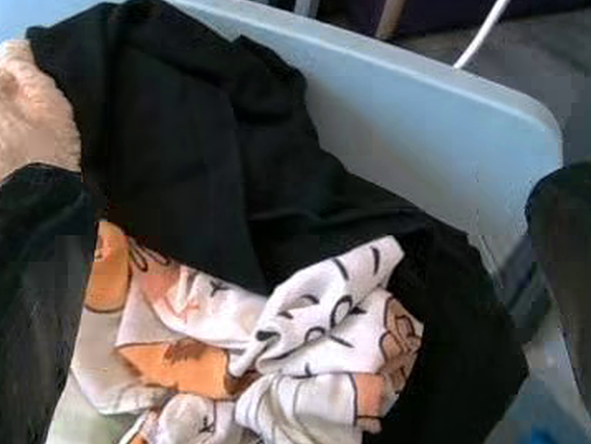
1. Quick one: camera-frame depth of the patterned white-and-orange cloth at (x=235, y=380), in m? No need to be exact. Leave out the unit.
0.25
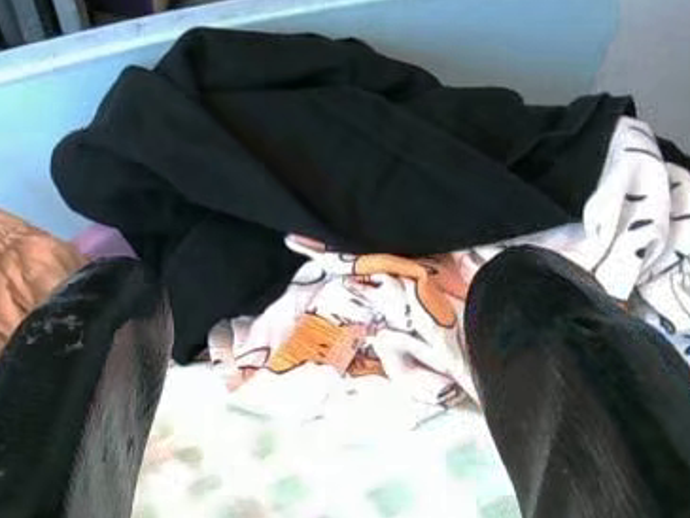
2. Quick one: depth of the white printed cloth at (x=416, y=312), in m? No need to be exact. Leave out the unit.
0.28
